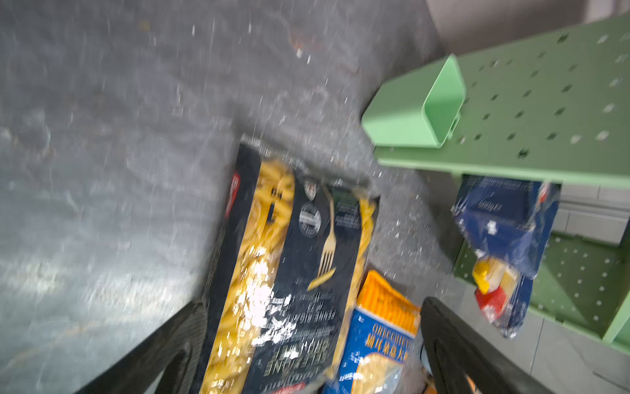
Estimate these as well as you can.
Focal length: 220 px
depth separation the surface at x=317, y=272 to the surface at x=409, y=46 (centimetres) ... 14.6
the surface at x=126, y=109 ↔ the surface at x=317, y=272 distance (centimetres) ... 21.4
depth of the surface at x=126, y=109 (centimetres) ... 17.3
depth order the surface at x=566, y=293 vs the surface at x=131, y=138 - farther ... surface at x=566, y=293
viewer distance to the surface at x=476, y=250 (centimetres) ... 28.9
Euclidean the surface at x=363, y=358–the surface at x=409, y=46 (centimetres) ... 48.3
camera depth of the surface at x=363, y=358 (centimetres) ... 34.6
